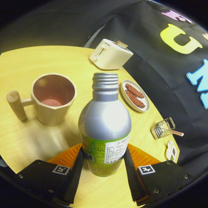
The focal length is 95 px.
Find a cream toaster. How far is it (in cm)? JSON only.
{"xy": [109, 55], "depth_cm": 36.0}
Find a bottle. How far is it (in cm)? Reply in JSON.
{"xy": [105, 124], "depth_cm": 8.4}
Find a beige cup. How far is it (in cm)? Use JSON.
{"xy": [53, 99], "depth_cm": 22.3}
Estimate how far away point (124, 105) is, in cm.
38.8
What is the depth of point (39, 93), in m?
0.180
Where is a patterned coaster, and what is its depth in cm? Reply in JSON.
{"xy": [171, 150], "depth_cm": 37.3}
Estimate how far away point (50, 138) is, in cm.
19.0
